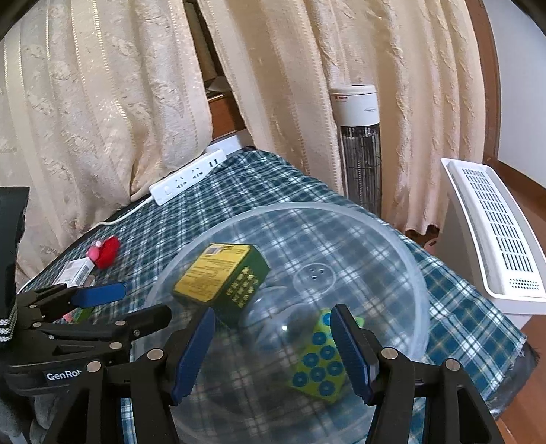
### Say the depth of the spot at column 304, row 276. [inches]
About 7.8 in from the camera.

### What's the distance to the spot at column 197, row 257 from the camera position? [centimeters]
22.4 cm from the camera.

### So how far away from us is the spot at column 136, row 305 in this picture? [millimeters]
About 224 mm.

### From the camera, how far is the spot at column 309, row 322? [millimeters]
Close to 161 mm.

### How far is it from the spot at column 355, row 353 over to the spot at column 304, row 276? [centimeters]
Somewhere around 12.8 cm.

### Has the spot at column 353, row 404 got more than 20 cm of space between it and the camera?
no

